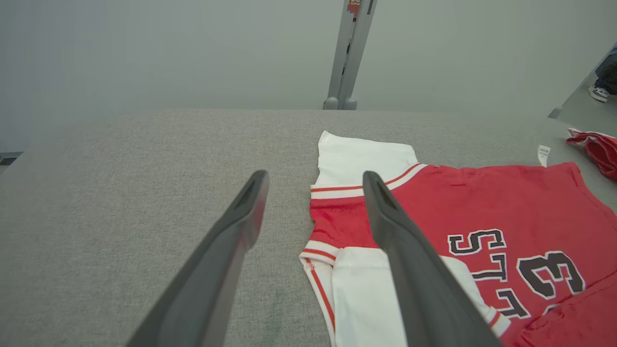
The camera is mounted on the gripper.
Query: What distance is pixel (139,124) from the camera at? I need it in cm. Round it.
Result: 33
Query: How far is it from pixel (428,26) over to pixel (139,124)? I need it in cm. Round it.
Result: 70
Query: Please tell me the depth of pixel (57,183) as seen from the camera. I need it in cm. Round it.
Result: 24
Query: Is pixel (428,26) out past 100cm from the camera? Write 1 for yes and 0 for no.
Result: 0
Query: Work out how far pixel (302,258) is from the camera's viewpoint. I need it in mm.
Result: 211
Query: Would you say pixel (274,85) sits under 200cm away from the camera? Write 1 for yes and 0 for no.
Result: 1
